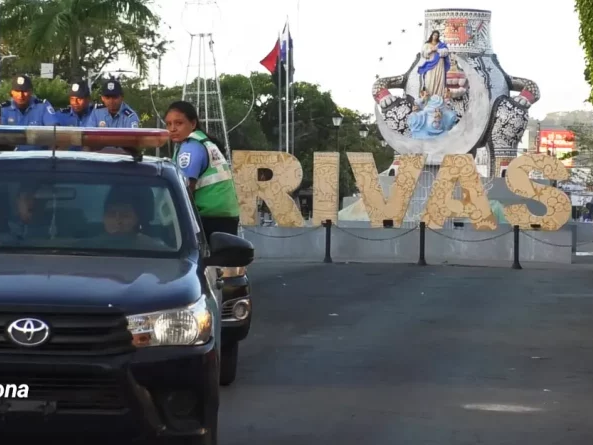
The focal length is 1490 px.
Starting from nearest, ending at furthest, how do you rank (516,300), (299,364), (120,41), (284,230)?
(299,364) → (516,300) → (284,230) → (120,41)

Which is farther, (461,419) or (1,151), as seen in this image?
(461,419)

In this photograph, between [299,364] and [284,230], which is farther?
[284,230]

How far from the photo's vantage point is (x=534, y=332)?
1627 centimetres

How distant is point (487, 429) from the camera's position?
9.63 m

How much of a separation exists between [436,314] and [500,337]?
277cm

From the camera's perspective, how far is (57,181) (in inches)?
304

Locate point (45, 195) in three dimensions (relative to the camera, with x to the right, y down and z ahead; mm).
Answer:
(-1291, -139, 7646)

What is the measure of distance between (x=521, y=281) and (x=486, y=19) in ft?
171

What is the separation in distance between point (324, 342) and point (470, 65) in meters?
60.5

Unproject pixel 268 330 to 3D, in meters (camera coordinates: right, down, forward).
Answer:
(-0.29, 1.13, 15.66)

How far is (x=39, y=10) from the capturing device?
42240 millimetres

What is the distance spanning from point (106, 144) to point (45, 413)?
103 inches

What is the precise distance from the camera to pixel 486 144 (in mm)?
75131

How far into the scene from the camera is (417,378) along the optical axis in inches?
472

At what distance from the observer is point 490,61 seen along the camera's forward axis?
76139 mm

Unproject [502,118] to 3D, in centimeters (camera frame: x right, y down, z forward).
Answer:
(1018, -514, 7402)

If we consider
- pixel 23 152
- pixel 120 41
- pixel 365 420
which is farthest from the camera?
pixel 120 41

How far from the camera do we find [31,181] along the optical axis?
7.71 meters

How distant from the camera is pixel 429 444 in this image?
8.99 metres

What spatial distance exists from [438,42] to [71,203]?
217 feet

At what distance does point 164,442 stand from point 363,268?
78.5 ft

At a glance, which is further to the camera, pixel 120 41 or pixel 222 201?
pixel 120 41
